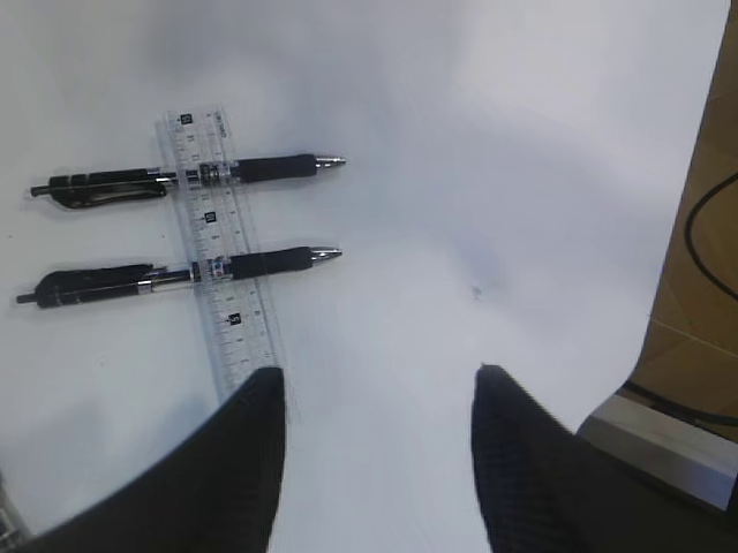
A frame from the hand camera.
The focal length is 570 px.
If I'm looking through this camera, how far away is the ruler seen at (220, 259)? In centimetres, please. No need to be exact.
27
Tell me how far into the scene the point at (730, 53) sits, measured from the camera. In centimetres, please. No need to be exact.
129
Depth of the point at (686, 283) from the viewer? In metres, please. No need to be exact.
1.20
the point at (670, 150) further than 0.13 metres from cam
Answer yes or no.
Yes.
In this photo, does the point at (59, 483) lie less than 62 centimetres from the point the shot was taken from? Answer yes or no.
Yes.
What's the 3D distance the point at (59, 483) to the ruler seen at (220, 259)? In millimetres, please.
119
